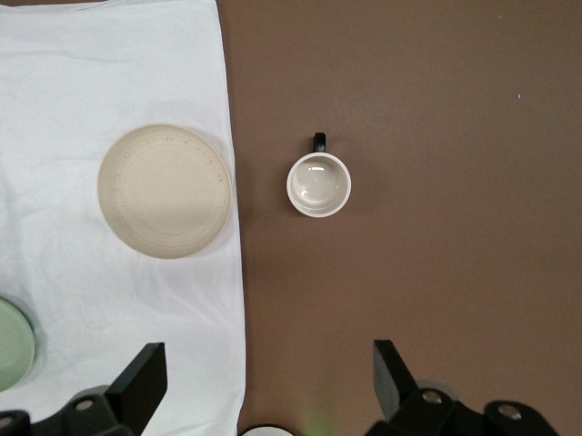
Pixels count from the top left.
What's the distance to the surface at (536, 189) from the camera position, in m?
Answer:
0.602 m.
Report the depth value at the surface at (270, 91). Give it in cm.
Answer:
58.2 cm.
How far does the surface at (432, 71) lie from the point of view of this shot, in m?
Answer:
0.572 m.
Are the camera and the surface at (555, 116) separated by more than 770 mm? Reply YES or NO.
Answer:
NO.
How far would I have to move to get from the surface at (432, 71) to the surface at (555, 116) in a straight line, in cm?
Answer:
22.1 cm.
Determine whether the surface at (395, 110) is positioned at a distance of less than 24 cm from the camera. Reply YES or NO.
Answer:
NO.
